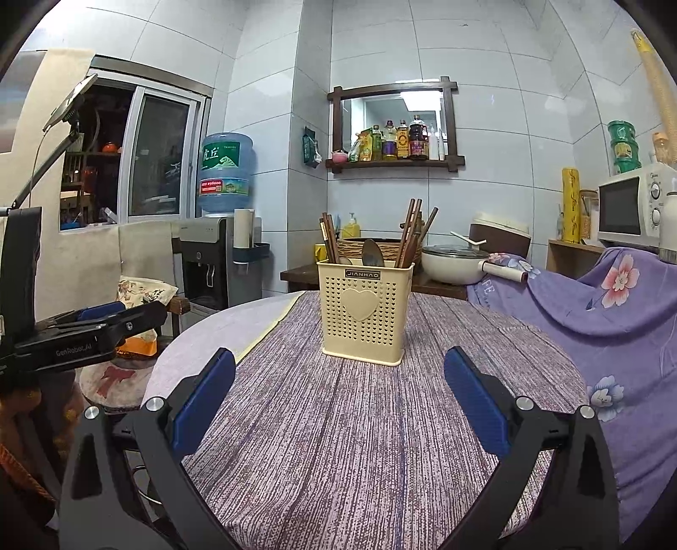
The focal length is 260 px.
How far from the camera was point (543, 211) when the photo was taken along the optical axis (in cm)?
102.9

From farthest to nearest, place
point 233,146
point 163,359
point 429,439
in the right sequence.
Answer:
point 233,146
point 163,359
point 429,439

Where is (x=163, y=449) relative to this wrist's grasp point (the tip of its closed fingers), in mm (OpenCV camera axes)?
(-48, 11, -84)

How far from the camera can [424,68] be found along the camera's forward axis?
3.698 ft

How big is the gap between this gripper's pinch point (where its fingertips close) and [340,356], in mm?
303

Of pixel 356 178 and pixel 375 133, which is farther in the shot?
pixel 356 178

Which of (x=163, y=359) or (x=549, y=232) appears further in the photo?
(x=549, y=232)

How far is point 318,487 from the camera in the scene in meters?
0.168

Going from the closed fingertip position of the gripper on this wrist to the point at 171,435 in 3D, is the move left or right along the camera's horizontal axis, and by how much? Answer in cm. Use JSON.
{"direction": "left", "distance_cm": 5.2}

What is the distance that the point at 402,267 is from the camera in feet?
1.251

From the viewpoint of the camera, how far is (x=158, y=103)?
0.886 meters

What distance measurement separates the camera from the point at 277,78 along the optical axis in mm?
1083

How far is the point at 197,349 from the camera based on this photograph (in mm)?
410

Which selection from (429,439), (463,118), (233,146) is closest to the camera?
(429,439)

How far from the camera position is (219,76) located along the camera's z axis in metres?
1.135

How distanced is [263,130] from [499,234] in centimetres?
123.8

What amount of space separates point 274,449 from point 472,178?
1.398 m

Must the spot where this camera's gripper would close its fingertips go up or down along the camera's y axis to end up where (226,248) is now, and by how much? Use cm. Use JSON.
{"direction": "up", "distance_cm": 14.0}

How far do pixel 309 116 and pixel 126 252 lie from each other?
1.151 meters

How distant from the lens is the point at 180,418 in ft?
0.200

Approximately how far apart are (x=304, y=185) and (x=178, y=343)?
104.5cm

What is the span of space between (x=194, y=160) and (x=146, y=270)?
64.7 centimetres

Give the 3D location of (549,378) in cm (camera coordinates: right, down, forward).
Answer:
(33.1, 16.5, 28.2)

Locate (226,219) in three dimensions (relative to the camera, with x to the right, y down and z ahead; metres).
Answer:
(-0.476, -0.228, 1.025)

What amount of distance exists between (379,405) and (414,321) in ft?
1.028

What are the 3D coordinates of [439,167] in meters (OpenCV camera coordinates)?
(0.539, -0.561, 1.233)

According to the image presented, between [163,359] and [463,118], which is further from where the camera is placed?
[463,118]
